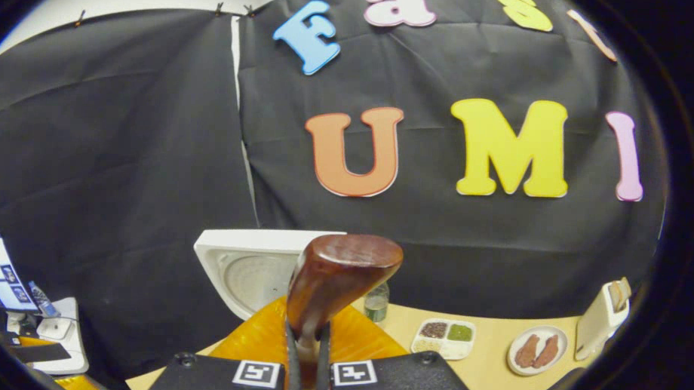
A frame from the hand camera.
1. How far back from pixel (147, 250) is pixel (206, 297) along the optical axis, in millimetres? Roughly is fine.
129 mm
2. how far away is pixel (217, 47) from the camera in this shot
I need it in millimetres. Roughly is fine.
787 mm
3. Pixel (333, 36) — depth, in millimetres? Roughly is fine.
708 mm
